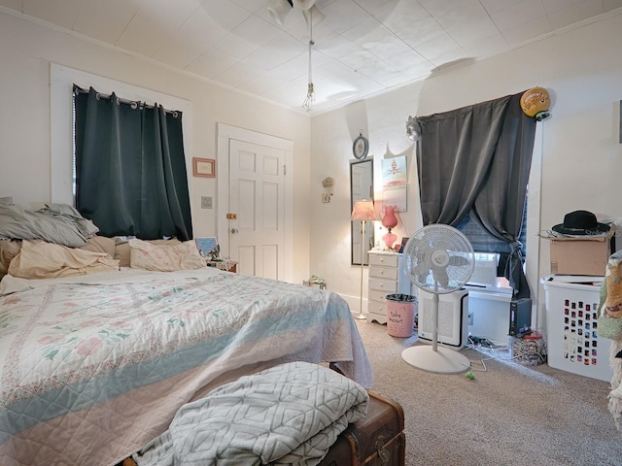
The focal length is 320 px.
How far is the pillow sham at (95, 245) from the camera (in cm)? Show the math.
Edge pixels: (80, 247), (114, 257)
Actual size ~ 29.1 cm
Size in pixels = sqrt((114 - 80)**2 + (257 - 247)**2) = 35 px
Depth = focal length * actual size / size in pixels = 320 * 29.1 / 35 = 266.1 cm
